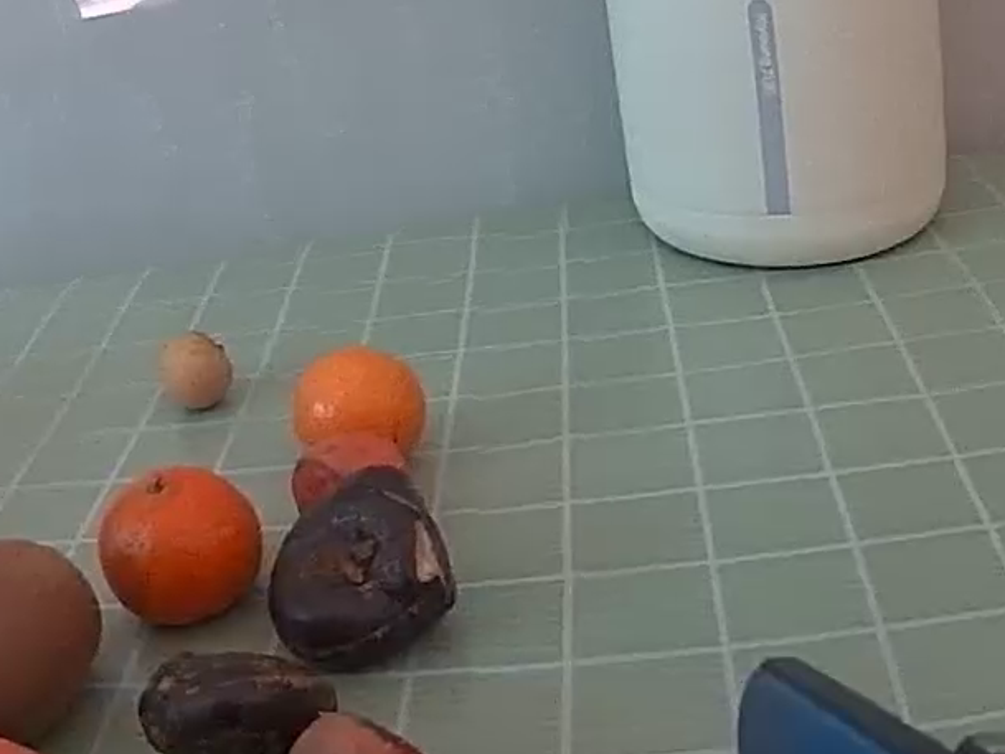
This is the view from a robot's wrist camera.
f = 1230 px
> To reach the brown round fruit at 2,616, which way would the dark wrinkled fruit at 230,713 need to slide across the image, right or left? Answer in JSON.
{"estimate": "left"}
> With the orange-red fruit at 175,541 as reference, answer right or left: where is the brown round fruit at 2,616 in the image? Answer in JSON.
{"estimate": "left"}
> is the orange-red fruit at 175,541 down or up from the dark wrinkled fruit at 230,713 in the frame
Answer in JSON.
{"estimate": "up"}
